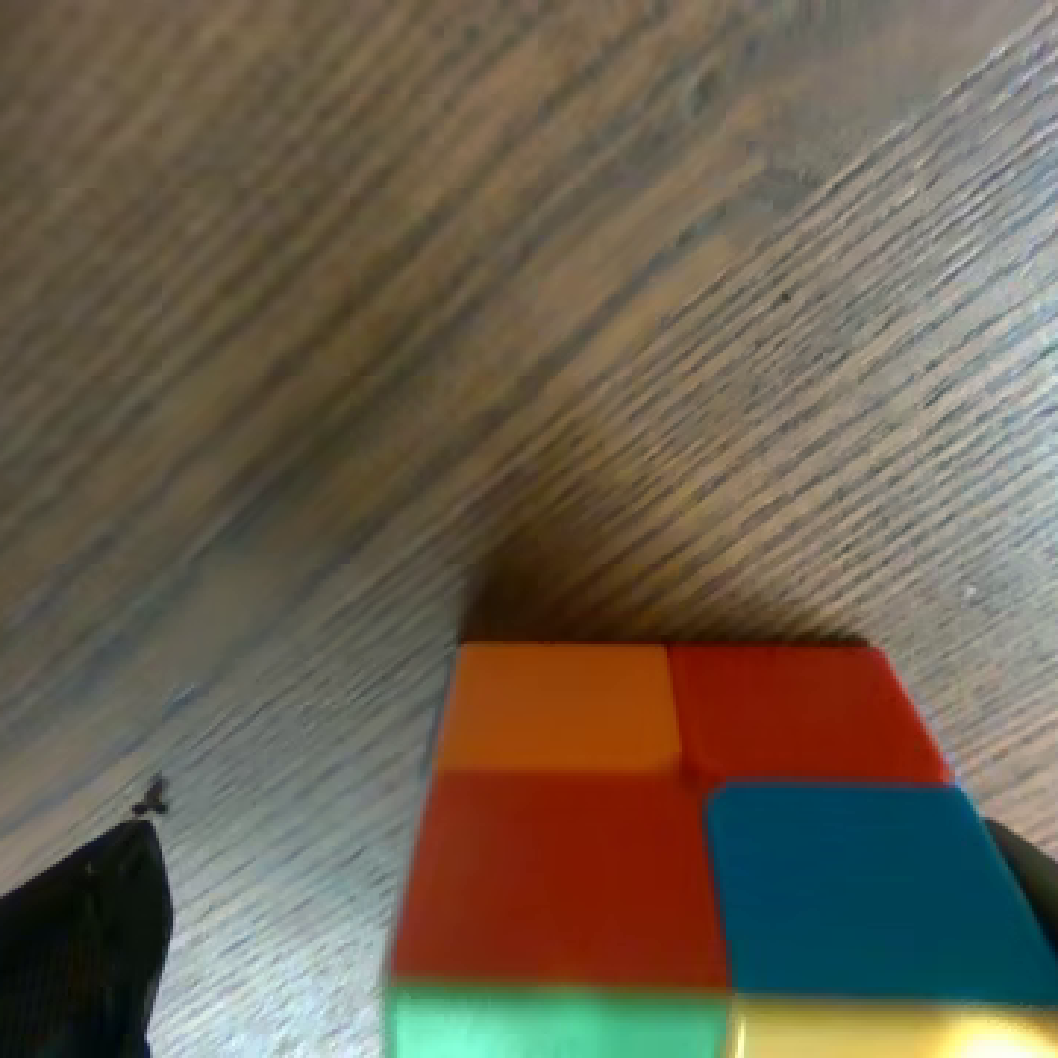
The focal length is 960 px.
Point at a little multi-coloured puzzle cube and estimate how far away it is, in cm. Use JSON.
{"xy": [709, 883], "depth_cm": 7.4}
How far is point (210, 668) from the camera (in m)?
0.118
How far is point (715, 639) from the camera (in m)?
0.111
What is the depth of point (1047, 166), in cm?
9.0
